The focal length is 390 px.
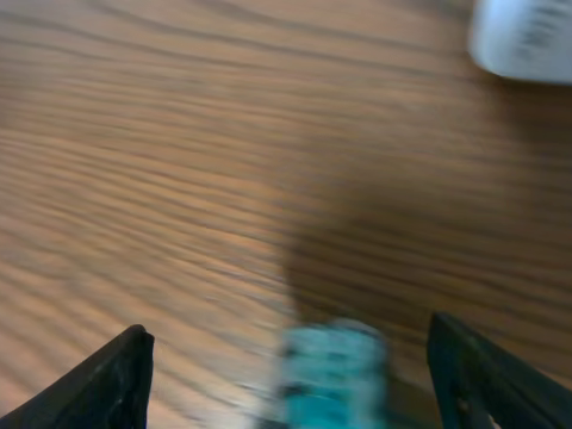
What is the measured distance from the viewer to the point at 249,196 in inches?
6.63

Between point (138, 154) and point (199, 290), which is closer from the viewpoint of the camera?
point (199, 290)

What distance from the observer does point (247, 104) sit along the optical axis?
0.181 meters

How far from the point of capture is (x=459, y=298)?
0.446ft

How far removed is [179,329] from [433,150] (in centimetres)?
12.6

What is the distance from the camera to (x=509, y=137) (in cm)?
14.5

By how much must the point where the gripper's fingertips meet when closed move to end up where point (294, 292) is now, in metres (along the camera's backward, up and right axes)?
(-0.058, 0.004, 0.005)

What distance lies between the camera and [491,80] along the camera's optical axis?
0.152 m

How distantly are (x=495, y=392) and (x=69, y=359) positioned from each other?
175 millimetres

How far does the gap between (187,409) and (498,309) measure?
0.122 m

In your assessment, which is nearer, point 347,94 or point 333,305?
point 333,305

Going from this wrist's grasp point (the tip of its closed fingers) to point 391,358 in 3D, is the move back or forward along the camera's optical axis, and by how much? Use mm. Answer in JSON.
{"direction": "forward", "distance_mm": 42}

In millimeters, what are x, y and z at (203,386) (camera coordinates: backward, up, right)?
(-153, -69, -33)

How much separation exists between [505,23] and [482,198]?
0.059 metres

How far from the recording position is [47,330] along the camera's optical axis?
0.590 ft

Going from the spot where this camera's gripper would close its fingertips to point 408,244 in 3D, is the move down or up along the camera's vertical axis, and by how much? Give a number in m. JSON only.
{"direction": "up", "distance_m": 0.023}

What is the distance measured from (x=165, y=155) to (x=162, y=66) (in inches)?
2.05

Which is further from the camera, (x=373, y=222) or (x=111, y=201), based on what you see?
(x=111, y=201)

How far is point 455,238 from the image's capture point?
0.463 ft

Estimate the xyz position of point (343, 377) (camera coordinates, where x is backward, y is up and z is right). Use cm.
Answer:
(-13.6, -5.7, 2.0)

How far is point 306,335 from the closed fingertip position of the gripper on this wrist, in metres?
0.051

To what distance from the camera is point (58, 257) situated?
18.9 centimetres

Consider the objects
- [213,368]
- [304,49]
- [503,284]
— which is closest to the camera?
[503,284]

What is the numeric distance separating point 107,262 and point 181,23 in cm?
13.1

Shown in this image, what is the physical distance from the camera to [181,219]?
0.175 metres

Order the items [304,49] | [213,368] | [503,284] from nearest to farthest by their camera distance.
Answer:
1. [503,284]
2. [213,368]
3. [304,49]

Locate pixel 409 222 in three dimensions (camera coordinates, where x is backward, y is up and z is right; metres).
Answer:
(-0.147, -0.003, 0.047)
